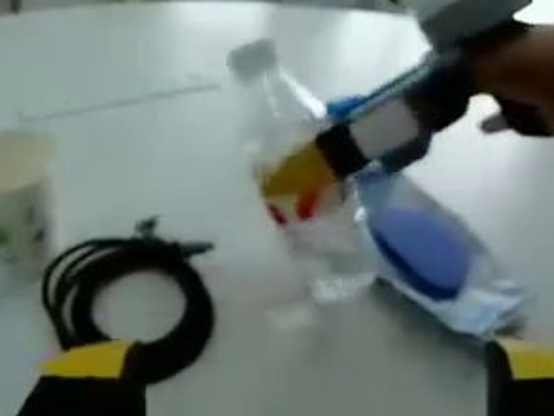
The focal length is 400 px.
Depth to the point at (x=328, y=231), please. Roughly 9.7 inches.
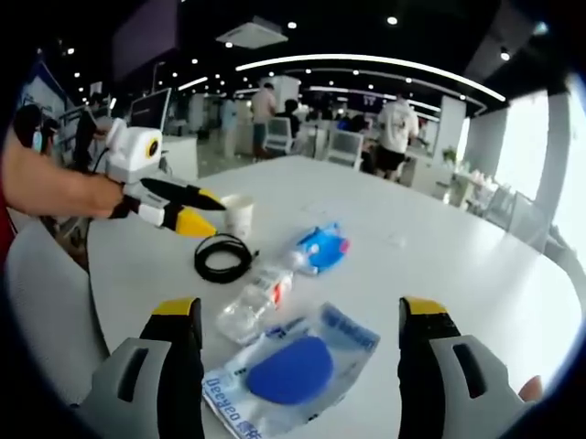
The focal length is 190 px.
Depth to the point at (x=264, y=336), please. Roughly 8.6 inches.
